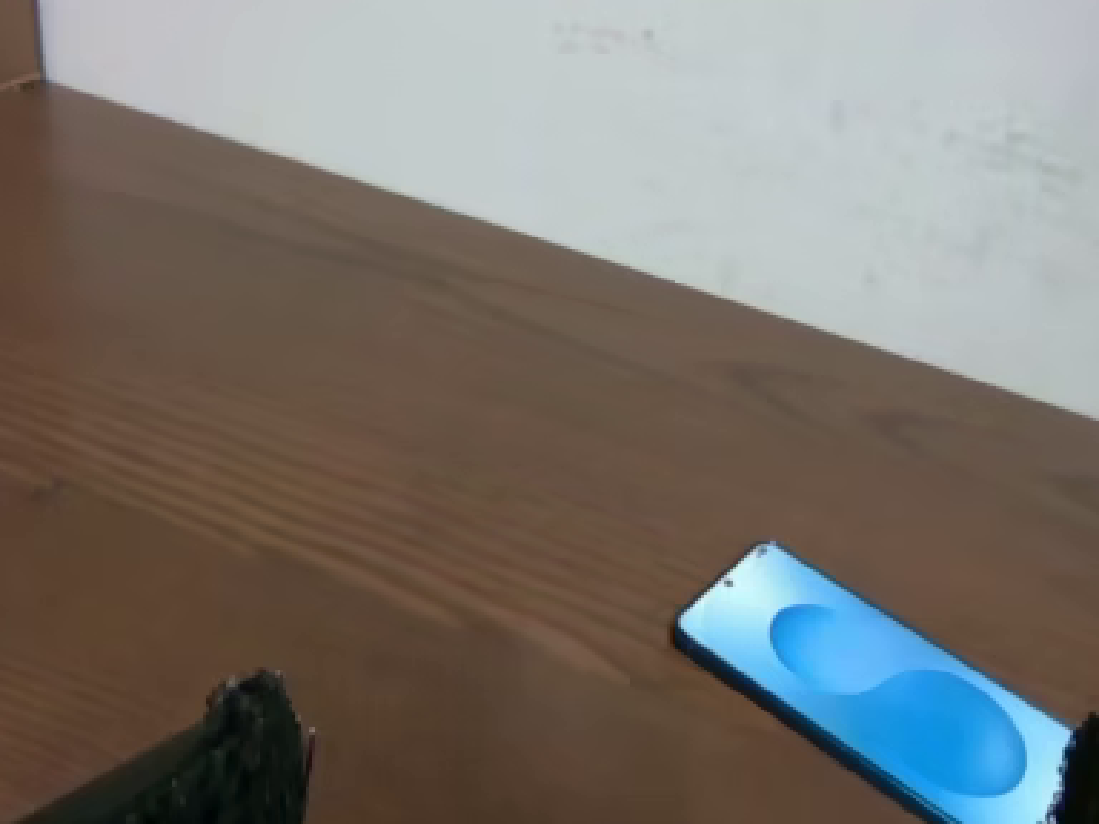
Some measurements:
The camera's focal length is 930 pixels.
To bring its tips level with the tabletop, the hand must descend 166 mm.
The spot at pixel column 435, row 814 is 0 mm above the tabletop.
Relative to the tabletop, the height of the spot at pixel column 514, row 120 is 71 mm.
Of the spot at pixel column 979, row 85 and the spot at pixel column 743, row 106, the spot at pixel column 979, row 85 is higher.
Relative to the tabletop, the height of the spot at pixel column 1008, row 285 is 66 mm.
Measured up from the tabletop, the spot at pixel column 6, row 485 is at 0 mm.
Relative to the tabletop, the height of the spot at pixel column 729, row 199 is 64 mm.
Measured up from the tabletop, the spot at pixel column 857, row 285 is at 36 mm.
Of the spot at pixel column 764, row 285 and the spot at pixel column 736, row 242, the spot at pixel column 736, row 242 is higher.
